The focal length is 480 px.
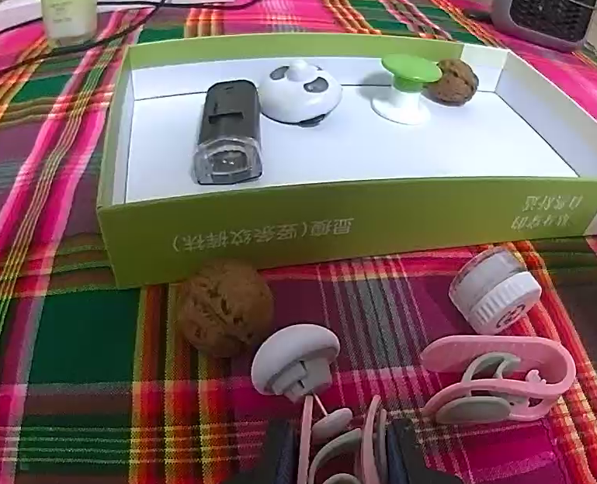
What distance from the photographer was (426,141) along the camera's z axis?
24.3 cm

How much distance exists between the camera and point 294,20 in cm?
38.1

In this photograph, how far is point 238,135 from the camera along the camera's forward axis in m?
0.191

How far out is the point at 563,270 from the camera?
0.593ft

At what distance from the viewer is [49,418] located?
12.2 centimetres

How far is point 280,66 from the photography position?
0.260m

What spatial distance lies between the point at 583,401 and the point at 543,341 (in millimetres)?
31

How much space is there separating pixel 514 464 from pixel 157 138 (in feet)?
0.676

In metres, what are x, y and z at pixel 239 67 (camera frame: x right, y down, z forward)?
(-0.034, -0.099, 0.256)

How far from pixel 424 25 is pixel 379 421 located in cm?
41.0

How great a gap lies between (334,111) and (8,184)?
0.564ft

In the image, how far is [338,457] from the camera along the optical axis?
0.117m

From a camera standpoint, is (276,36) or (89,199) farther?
(276,36)

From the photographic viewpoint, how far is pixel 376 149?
23.2 cm

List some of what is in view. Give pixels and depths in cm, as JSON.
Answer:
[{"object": "grey mushroom-shaped knob", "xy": [295, 361], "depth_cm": 12.2}, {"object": "green-topped white knob", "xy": [406, 88], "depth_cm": 24.4}, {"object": "walnut", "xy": [223, 307], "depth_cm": 12.9}, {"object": "white ribbed cap", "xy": [495, 294], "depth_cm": 13.9}, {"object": "green-and-white box", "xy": [363, 228], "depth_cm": 16.3}]

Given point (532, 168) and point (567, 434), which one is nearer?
point (567, 434)

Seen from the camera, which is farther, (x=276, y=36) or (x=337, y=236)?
(x=276, y=36)

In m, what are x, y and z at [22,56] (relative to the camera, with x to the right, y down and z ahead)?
(-0.223, -0.157, 0.321)
